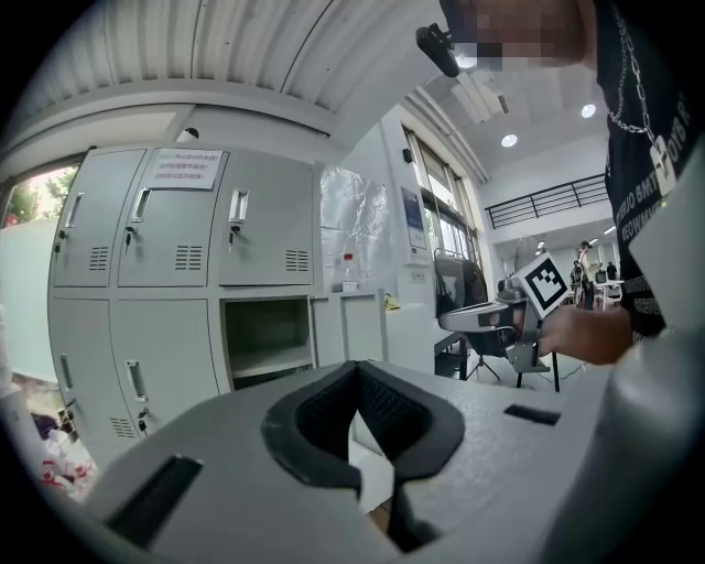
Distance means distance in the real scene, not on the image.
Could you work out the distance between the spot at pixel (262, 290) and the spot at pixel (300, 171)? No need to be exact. 43 centimeters.
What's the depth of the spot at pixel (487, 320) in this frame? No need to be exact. 19 centimeters.
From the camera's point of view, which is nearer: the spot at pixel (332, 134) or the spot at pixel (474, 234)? The spot at pixel (332, 134).
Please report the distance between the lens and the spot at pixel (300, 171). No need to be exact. 51 centimeters.
